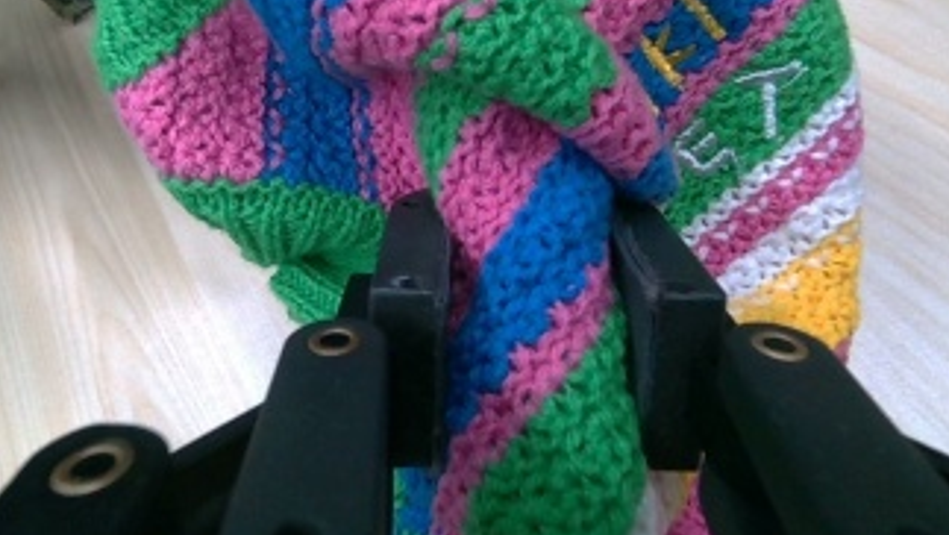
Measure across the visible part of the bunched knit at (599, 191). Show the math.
Actual span ≈ 10.1 cm
Edges: (171, 191), (859, 191)
Span in the image = 859 − 171 = 688 px
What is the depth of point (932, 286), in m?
0.185
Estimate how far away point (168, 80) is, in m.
0.084
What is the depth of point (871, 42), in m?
0.221
